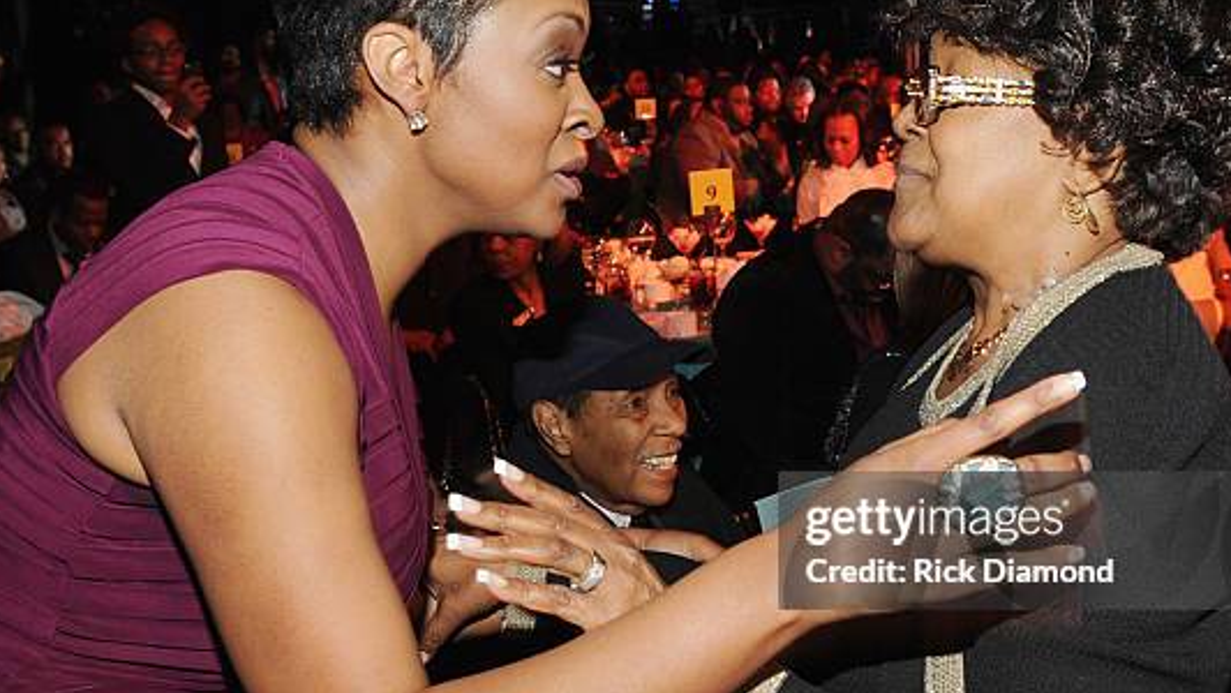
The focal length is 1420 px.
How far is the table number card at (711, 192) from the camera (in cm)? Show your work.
Opposite edges: (688, 192), (735, 192)
Actual span: about 22.2 cm
Apparent span = 735 - 688 = 47 px
Distance from the camera = focal length * actual span / apparent span = 1420 * 22.2 / 47 = 670.7 cm
